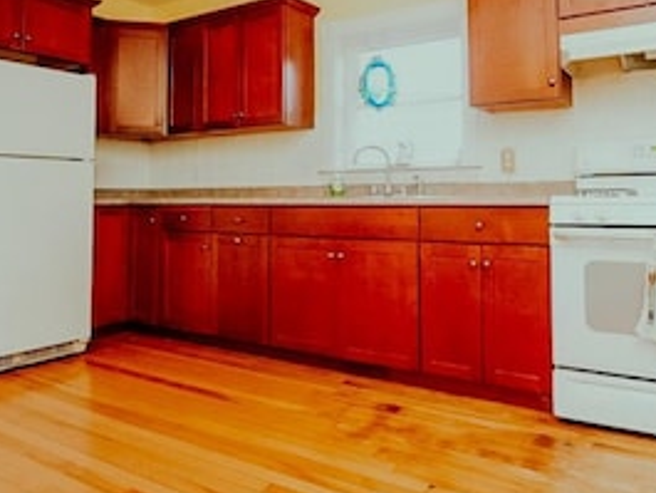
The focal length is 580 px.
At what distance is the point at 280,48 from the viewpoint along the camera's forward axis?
3551mm

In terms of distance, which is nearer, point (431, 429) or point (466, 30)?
point (431, 429)

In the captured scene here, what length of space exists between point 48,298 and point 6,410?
2.64 ft

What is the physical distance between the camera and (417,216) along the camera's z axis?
2.70 metres

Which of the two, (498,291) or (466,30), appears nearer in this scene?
(498,291)

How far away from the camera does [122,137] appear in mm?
4361

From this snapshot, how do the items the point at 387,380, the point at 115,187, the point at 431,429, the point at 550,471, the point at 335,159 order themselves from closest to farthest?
the point at 550,471 → the point at 431,429 → the point at 387,380 → the point at 335,159 → the point at 115,187

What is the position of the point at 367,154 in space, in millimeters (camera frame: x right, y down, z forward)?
(275, -613, 3593)

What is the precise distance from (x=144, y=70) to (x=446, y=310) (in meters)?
2.81

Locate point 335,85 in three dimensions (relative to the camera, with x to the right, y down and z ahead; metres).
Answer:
(0.07, -1.08, 3.66)

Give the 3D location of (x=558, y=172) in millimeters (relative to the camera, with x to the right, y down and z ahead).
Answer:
(1202, -403, 2842)

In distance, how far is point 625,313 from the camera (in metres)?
2.16

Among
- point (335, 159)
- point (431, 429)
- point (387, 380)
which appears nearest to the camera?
point (431, 429)

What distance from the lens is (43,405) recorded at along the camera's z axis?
2773mm

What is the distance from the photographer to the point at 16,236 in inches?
127

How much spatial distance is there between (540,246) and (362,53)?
74.6 inches

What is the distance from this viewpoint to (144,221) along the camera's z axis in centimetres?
397

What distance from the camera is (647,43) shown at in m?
2.23

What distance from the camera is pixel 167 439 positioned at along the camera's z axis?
7.70ft

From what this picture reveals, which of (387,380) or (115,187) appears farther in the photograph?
(115,187)

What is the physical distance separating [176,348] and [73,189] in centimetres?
112

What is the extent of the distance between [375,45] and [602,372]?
233 centimetres

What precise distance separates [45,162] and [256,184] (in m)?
1.34
